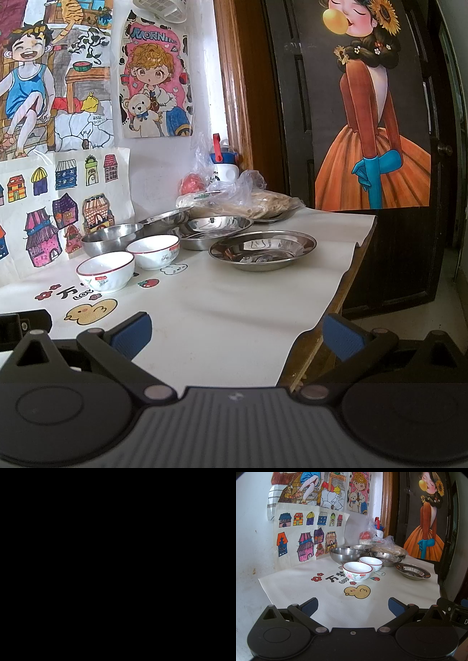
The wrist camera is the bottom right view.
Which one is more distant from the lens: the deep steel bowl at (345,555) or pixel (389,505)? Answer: pixel (389,505)
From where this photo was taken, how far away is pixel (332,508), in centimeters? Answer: 42.7 cm
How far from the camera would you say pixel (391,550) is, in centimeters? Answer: 58.2 cm
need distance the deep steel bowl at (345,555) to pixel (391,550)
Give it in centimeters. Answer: 32.7 cm
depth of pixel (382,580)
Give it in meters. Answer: 0.333 m
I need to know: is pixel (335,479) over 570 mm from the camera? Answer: nope
